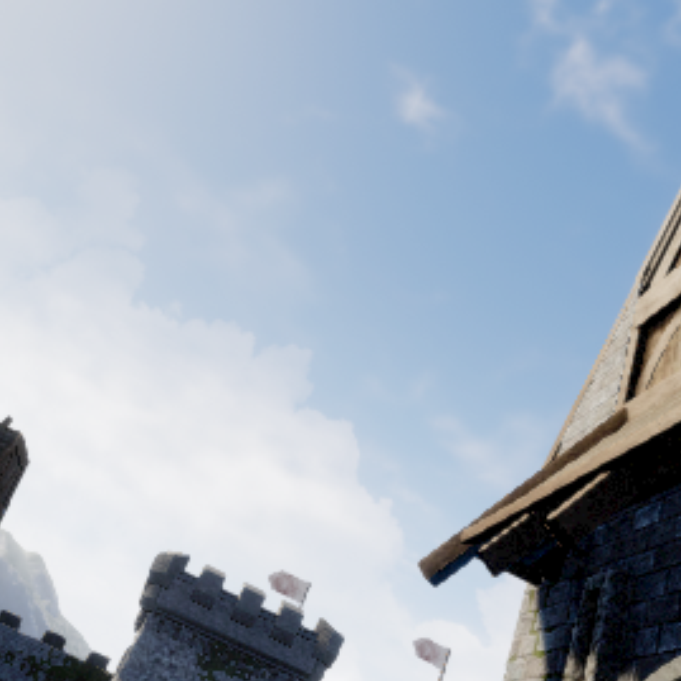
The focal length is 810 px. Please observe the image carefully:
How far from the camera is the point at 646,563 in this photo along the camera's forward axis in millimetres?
5517

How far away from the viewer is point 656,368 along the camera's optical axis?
6.80 m

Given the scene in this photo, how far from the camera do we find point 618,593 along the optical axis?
219 inches

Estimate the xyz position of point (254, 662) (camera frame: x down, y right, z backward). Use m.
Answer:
(18.16, -4.82, -47.37)

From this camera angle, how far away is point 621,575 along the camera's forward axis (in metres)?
5.65

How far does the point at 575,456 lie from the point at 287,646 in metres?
44.5

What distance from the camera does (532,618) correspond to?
6711mm

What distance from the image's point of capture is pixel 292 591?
58.4 m

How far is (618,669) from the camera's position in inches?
208

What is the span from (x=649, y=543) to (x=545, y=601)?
134 centimetres

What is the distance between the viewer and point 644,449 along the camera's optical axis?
4.51m

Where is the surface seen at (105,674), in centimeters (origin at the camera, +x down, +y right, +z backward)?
(1884, -1329, -4753)

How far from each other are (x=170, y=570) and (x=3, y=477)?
75.4 ft

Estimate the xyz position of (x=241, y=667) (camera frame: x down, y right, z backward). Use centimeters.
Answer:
(1828, -549, -4696)

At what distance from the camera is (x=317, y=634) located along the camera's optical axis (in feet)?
159
